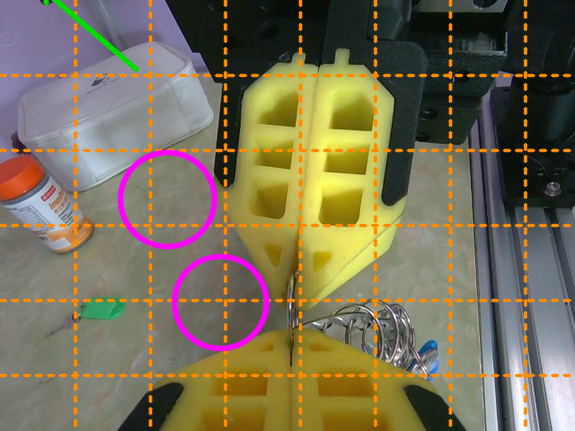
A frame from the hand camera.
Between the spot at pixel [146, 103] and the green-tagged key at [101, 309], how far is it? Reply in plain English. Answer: Roughly 11.3 inches in a straight line.
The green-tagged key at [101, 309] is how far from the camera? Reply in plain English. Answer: Somewhere near 13.2 inches.
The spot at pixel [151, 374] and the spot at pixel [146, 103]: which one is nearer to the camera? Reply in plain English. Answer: The spot at pixel [151, 374] is nearer.
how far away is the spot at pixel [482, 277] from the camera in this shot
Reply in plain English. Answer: Estimated at 10.8 inches.
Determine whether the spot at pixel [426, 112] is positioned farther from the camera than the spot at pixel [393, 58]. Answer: yes
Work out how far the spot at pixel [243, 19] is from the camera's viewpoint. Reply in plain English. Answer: Maybe 4.1 inches.
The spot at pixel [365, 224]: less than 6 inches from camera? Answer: yes
